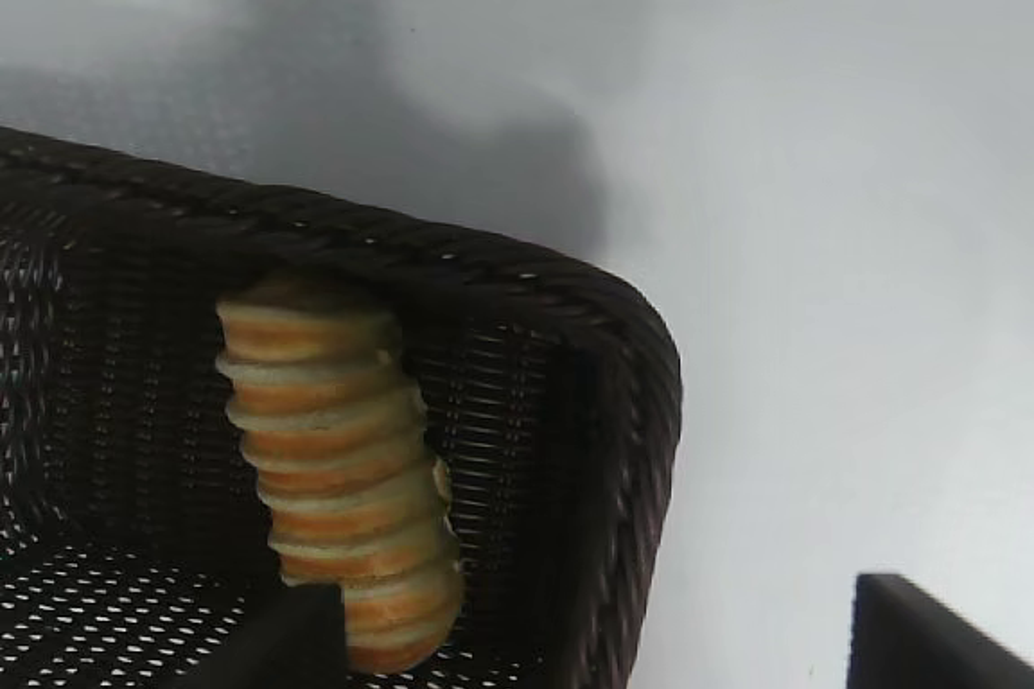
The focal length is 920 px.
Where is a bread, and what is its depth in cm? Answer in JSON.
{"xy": [325, 408], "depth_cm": 32.0}
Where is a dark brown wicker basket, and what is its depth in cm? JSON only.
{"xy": [133, 521], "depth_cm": 37.6}
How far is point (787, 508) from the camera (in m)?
0.332
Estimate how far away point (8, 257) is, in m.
0.357
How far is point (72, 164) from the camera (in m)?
0.263
